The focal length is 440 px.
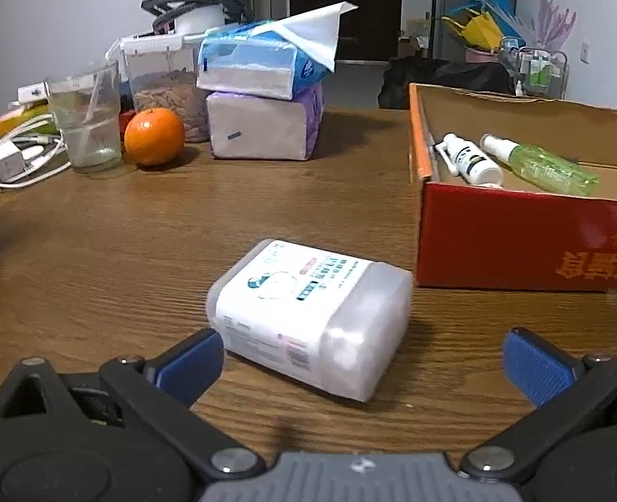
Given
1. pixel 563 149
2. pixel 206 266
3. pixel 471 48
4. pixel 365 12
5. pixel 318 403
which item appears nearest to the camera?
pixel 318 403

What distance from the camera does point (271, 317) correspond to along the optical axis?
189 millimetres

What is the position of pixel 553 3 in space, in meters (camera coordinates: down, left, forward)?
(-1.264, -1.221, 1.727)

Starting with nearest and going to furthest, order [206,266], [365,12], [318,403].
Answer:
[318,403], [206,266], [365,12]

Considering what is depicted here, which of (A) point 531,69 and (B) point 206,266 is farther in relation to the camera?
(A) point 531,69

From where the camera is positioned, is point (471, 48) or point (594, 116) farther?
point (471, 48)

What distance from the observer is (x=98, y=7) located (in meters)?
2.33

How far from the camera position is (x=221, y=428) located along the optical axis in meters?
0.19

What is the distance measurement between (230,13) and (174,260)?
0.31 meters

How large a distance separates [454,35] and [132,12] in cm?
208.7

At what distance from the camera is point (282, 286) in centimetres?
20.1

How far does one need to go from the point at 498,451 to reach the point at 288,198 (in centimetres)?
31.5

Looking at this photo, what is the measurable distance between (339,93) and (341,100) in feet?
0.48

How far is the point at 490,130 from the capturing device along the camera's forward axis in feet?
1.34

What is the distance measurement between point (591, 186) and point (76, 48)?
124.30 inches

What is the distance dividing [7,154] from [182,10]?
0.855 feet

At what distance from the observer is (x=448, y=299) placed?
24.9 centimetres

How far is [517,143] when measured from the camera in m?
0.38

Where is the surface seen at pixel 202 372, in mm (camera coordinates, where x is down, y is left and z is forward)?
(37, 33, 128)

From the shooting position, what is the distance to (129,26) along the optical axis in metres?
2.40

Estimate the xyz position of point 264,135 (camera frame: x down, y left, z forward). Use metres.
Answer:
(-0.109, 0.043, 0.412)

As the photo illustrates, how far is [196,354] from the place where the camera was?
0.12 metres

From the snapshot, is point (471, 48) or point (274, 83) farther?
point (471, 48)
